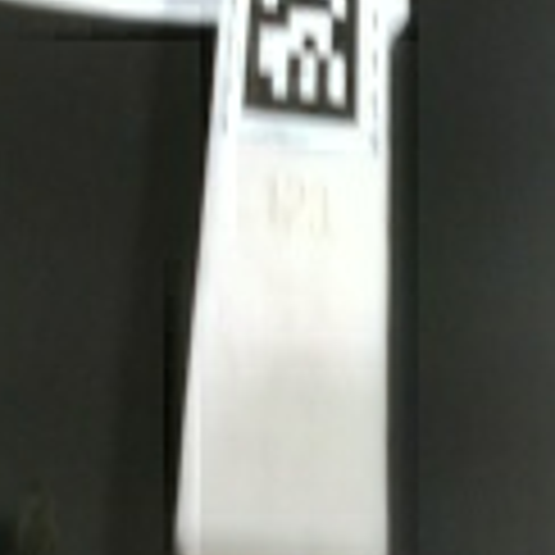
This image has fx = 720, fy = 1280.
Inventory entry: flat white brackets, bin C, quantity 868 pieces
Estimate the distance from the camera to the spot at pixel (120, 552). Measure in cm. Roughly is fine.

14

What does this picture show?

It shows a blurry close view of a pale, long piece with a black-and-white marker on it, set against a dark background.

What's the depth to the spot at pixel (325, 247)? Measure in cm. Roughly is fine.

11

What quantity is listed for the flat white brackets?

The quantity listed is 868 pieces.

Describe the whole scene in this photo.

A long, pale strip-like piece runs down the middle of the photo against a dark background. At its top is a square black-and-white pattern, with faint marks below it on the pale surface. The picture is blurry, and part of another light-coloured edge shows at the top left.

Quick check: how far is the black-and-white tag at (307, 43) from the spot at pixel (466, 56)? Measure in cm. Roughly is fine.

5

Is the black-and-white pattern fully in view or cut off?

Cut off at the top

